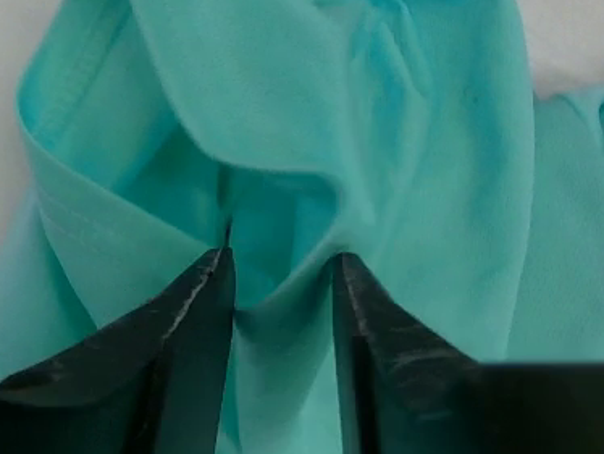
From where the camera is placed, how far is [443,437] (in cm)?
4.4

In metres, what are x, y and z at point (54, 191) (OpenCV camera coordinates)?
(-0.061, -0.009, 0.155)

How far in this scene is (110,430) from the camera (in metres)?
0.063

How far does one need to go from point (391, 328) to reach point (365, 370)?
0.050ft

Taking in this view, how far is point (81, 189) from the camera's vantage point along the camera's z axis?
6.09 inches

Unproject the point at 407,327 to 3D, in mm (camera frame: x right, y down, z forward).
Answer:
(16, 15, 98)

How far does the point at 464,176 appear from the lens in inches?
7.00

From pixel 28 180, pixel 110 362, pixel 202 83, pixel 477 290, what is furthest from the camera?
pixel 28 180

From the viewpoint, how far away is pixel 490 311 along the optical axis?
0.172m

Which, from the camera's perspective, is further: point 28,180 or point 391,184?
point 28,180

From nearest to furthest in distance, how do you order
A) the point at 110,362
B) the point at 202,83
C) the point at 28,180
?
the point at 110,362 → the point at 202,83 → the point at 28,180

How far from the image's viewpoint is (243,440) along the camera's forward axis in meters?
0.152

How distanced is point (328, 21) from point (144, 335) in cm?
10.2

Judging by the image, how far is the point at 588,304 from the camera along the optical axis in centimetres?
19.0

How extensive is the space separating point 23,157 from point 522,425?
0.644 feet

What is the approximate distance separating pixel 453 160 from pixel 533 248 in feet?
0.129

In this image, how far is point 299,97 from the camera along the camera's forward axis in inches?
6.07

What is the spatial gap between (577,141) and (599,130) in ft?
0.036

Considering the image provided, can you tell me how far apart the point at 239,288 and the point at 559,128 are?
114mm

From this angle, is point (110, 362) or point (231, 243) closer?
point (110, 362)

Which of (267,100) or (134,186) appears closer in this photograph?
(267,100)

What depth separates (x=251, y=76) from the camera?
15.4 cm

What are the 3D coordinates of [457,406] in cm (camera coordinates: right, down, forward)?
(1.0, 1.1, 4.1)
